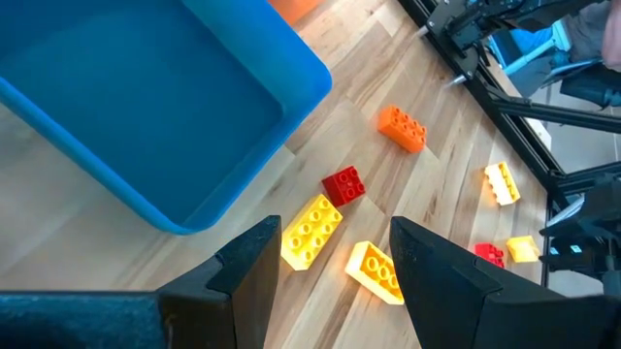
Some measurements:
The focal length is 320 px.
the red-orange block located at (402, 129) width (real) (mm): 35
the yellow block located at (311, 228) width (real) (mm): 34
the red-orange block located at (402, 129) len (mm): 68
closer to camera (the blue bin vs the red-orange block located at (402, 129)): blue bin
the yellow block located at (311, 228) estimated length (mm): 66
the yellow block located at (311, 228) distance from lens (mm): 277
